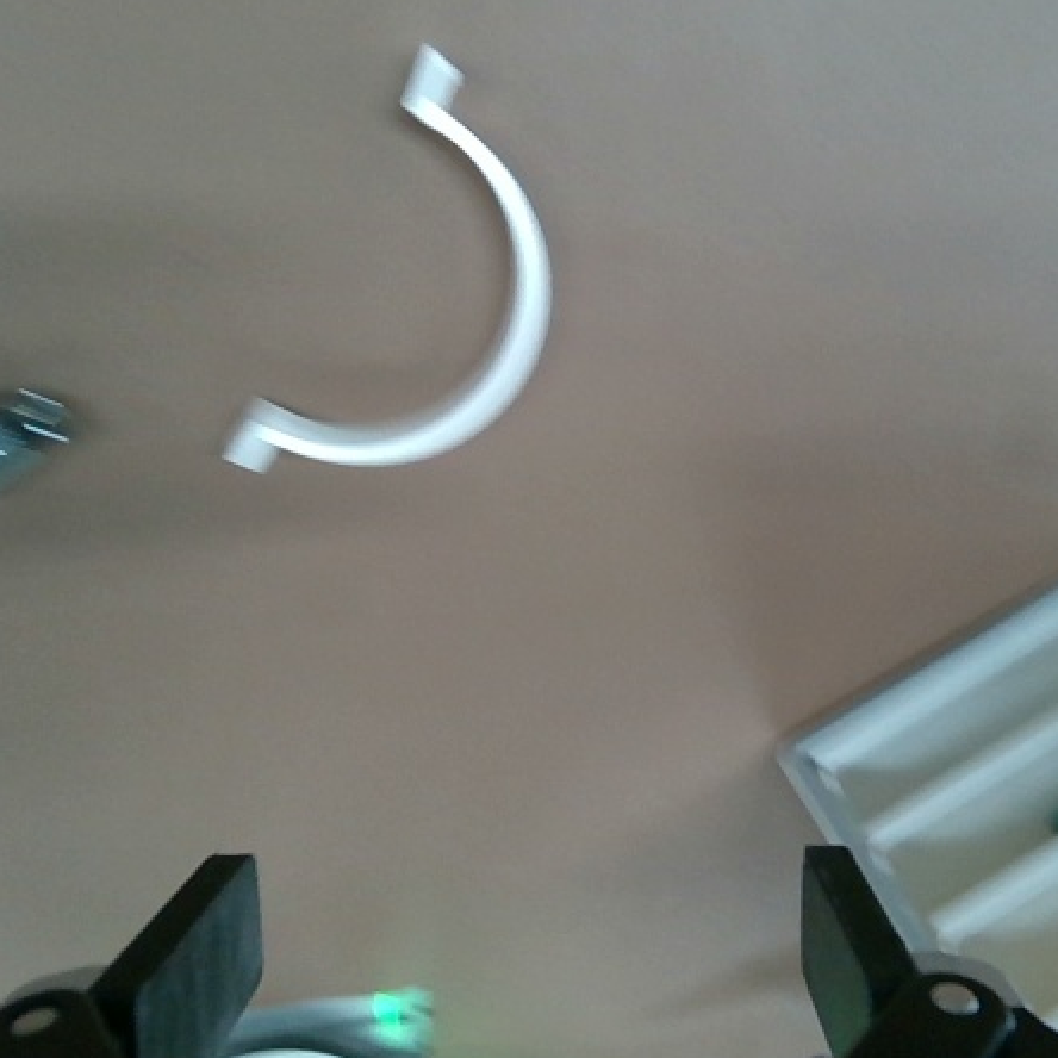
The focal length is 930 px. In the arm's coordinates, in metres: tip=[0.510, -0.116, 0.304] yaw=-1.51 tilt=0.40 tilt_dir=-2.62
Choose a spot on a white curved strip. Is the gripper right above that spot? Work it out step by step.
White curved strip: at (434, 430)
Where the gripper would land: (445, 379)
Offset right in the picture ~ -0.007 m
Offset up in the picture ~ -0.021 m
Picture right, in the arm's axes = (cos(yaw), sin(yaw)) = (cos(-1.51), sin(-1.51)) = (0.061, -0.998)
Picture up, in the arm's axes = (-sin(yaw), cos(yaw)) = (0.998, 0.061)
Move = offset right * picture right + offset up * picture up = -0.007 * (0.061, -0.998) + (-0.021) * (0.998, 0.061) = (-0.021, 0.006) m
Target = tip + move = (0.510, -0.116) + (-0.021, 0.006) = (0.489, -0.110) m
Distance to move = sqrt((-0.021)**2 + 0.006**2) = 0.022 m
Lined up (within 0.02 m)? 0.022 >= 0.02, so no
